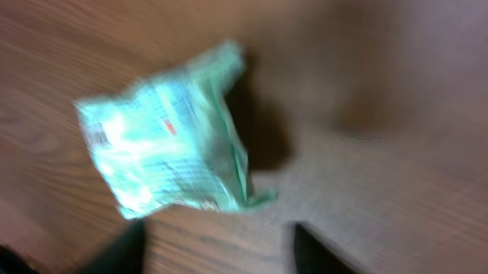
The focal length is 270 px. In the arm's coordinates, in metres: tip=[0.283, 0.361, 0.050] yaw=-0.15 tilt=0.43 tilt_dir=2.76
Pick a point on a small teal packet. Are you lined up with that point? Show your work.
Small teal packet: pixel (169, 156)
Where the gripper would land: (253, 190)
Gap right in the image ≈ -0.038 m
Gap up in the image ≈ 0.013 m
Image right, in the arm's axes = (cos(yaw), sin(yaw)) = (cos(-0.15), sin(-0.15)) = (0.989, -0.149)
Image up, in the arm's axes = (-sin(yaw), cos(yaw)) = (0.149, 0.989)
Move = gap right × image right + gap up × image up = -0.038 × (0.989, -0.149) + 0.013 × (0.149, 0.989) = (-0.036, 0.019) m
Goal = tip + move = (0.283, 0.361) + (-0.036, 0.019) = (0.247, 0.380) m
Distance to move = √((-0.036)² + 0.019²) = 0.041 m
Lined up (within 0.02 m)? 0.041 ≥ 0.02, so no
